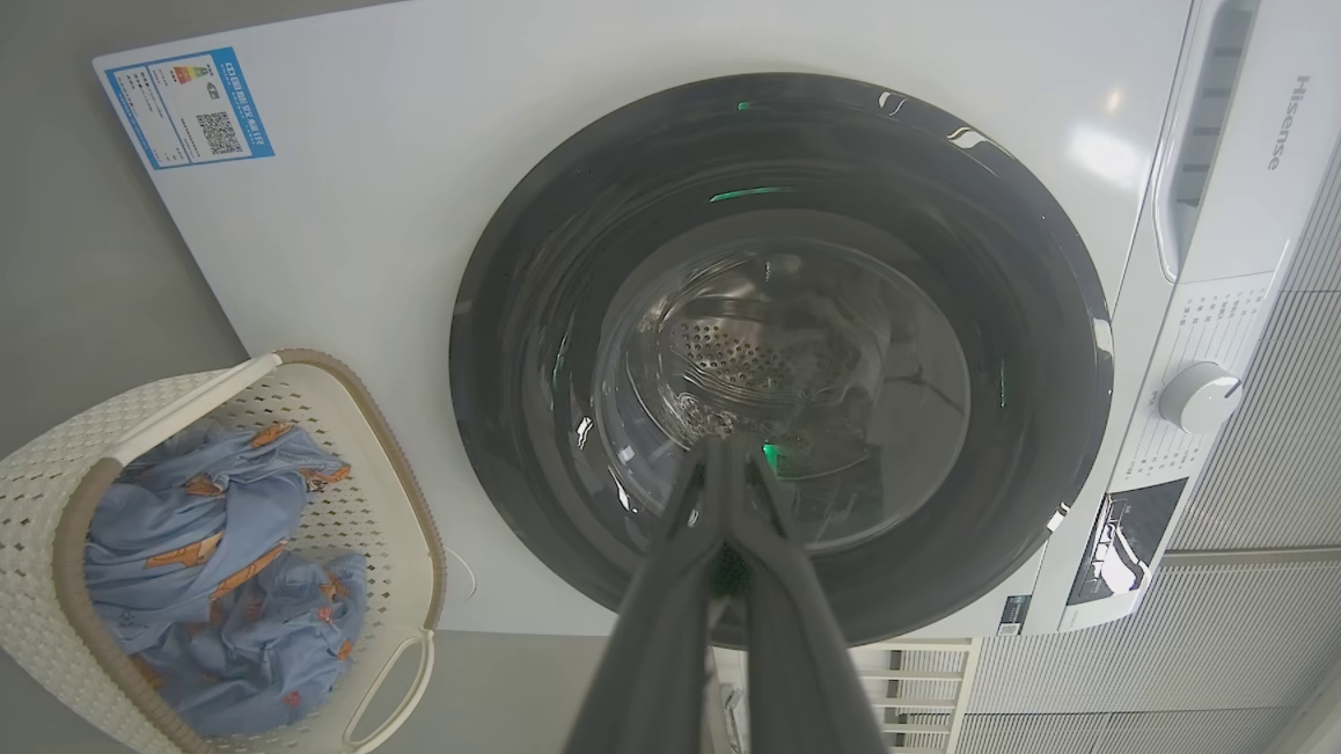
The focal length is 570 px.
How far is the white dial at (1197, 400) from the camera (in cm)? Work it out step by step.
Actual size ≈ 5.1 cm
Edge pixels: (1180, 427), (1220, 366)
Size in pixels = √((1220 − 1180)² + (427 − 366)²) = 73 px
Distance from the camera = focal length × actual size / size in pixels = 570 × 5.1 / 73 = 39.8 cm
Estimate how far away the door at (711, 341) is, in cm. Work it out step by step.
Actual size ≈ 44.0 cm
Edge pixels: (455, 307), (1109, 395)
Size in pixels = √((1109 − 455)² + (395 − 307)²) = 660 px
Distance from the camera = focal length × actual size / size in pixels = 570 × 44.0 / 660 = 38.0 cm
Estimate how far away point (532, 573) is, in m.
0.566
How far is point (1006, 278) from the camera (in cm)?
35.8
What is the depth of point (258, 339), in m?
0.437
